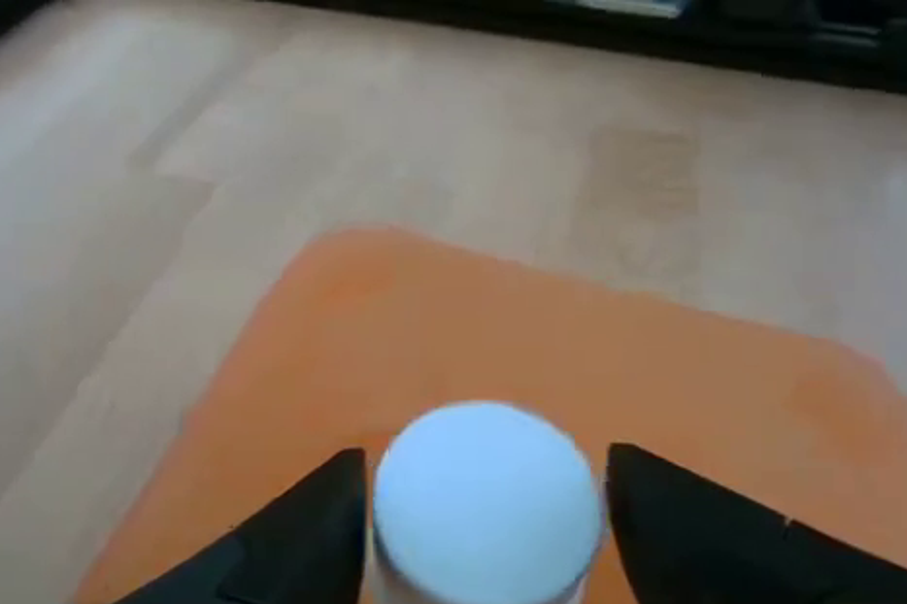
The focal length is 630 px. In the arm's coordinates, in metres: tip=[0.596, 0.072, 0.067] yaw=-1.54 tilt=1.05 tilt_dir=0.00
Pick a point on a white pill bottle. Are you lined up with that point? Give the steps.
White pill bottle: pixel (482, 544)
Going straight down, the gripper lands at: (482, 464)
Gap right in the picture ≈ -0.002 m
Gap up in the picture ≈ -0.019 m
Picture right, in the arm's axes = (cos(yaw), sin(yaw)) = (cos(-1.54), sin(-1.54)) = (0.031, -1.000)
Picture up, in the arm's axes = (-sin(yaw), cos(yaw)) = (1.000, 0.031)
Move = gap right × picture right + gap up × picture up = -0.002 × (0.031, -1.000) + (-0.019) × (1.000, 0.031) = (-0.019, 0.001) m
New position = tip + move = (0.596, 0.072) + (-0.019, 0.001) = (0.577, 0.073) m
Length of the move = √((-0.019)² + 0.001²) = 0.019 m
Lined up (within 0.02 m)? 0.019 < 0.02, so yes
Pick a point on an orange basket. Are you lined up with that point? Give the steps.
Orange basket: pixel (711, 406)
Going straight down, the gripper lands at: (482, 464)
Gap right in the picture ≈ 0.082 m
Gap up in the picture ≈ 0.057 m
Picture right, in the arm's axes = (cos(yaw), sin(yaw)) = (cos(-1.54), sin(-1.54)) = (0.031, -1.000)
Picture up, in the arm's axes = (-sin(yaw), cos(yaw)) = (1.000, 0.031)
Move = gap right × picture right + gap up × picture up = 0.082 × (0.031, -1.000) + 0.057 × (1.000, 0.031) = (0.060, -0.080) m
New position = tip + move = (0.596, 0.072) + (0.060, -0.080) = (0.656, -0.008) m
Length of the move = √(0.060² + (-0.080)²) = 0.100 m
Lined up (within 0.02 m)? 0.100 ≥ 0.02, so no
